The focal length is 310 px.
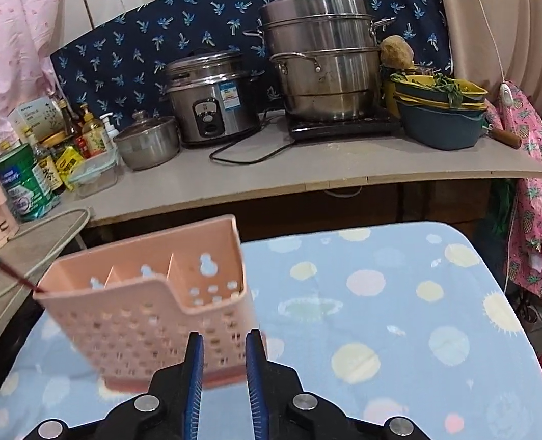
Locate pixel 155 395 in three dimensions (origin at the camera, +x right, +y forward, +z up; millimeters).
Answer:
(-32, 74, -49)

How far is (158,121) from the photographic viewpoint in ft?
2.65

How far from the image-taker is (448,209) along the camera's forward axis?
71.2 cm

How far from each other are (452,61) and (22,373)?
1323 mm

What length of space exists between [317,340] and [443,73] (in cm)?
97.7

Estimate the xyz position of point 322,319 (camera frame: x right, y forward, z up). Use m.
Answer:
(0.059, 0.334, -0.107)

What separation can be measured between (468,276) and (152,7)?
1156mm

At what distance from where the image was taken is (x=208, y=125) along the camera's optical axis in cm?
81.7

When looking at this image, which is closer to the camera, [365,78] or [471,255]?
[471,255]

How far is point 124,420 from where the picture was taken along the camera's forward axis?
0.192 ft

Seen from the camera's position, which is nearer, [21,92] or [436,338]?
[436,338]

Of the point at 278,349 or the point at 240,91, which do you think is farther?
the point at 240,91

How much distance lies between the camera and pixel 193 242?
0.886ft

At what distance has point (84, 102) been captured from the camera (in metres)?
1.05

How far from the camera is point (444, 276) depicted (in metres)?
0.35

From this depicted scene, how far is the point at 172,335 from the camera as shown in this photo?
239 mm

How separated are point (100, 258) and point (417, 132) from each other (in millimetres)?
696

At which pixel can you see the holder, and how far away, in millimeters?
(151, 315), 226 millimeters
